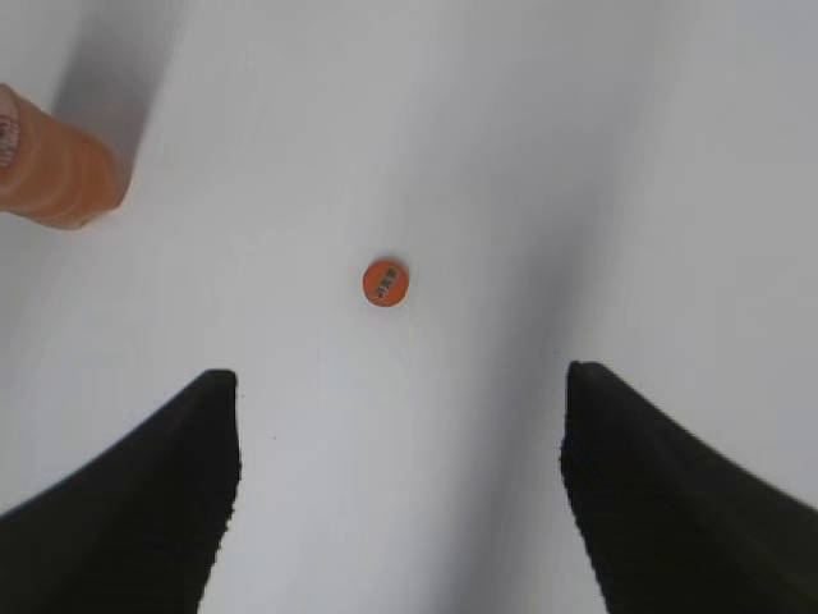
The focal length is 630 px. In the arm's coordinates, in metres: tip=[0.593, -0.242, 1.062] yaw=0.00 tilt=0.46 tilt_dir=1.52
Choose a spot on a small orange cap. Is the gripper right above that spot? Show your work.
Small orange cap: at (387, 275)
Going straight down, the gripper lands at: (386, 339)
Offset right in the picture ~ 0.001 m
Offset up in the picture ~ 0.039 m
Picture right, in the arm's axes = (cos(yaw), sin(yaw)) = (cos(0.00), sin(0.00)) = (1.000, 0.000)
Picture up, in the arm's axes = (-sin(yaw), cos(yaw)) = (0.000, 1.000)
Move = offset right * picture right + offset up * picture up = 0.001 * (1.000, 0.000) + 0.039 * (0.000, 1.000) = (0.001, 0.039) m
Goal = tip + move = (0.593, -0.242) + (0.001, 0.039) = (0.594, -0.203) m
Distance to move = sqrt(0.001**2 + 0.039**2) = 0.039 m
Lined up (within 0.02 m)? 0.039 >= 0.02, so no
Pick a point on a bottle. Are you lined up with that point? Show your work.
Bottle: at (58, 175)
Going straight down, the gripper lands at: (386, 339)
Offset right in the picture ~ -0.172 m
Offset up in the picture ~ 0.089 m
Picture right, in the arm's axes = (cos(yaw), sin(yaw)) = (cos(0.00), sin(0.00)) = (1.000, 0.000)
Picture up, in the arm's axes = (-sin(yaw), cos(yaw)) = (0.000, 1.000)
Move = offset right * picture right + offset up * picture up = -0.172 * (1.000, 0.000) + 0.089 * (0.000, 1.000) = (-0.172, 0.089) m
Goal = tip + move = (0.593, -0.242) + (-0.172, 0.089) = (0.421, -0.153) m
Distance to move = sqrt((-0.172)**2 + 0.089**2) = 0.194 m
Lined up (within 0.02 m)? 0.194 >= 0.02, so no
